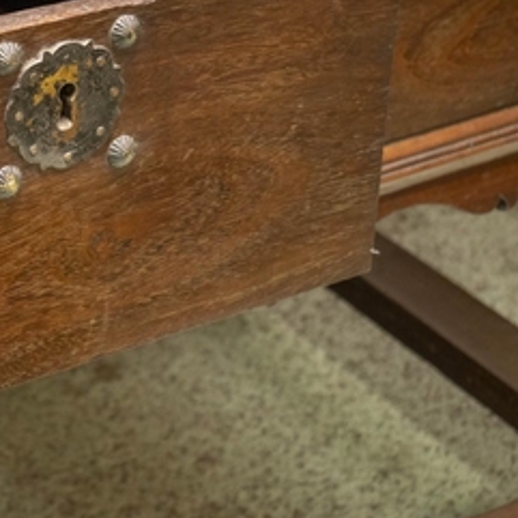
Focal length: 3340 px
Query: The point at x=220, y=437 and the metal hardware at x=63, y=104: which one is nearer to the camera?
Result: the metal hardware at x=63, y=104
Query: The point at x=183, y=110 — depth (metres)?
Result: 1.85 m
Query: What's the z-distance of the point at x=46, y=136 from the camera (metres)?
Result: 1.80 m
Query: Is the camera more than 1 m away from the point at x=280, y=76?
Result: yes
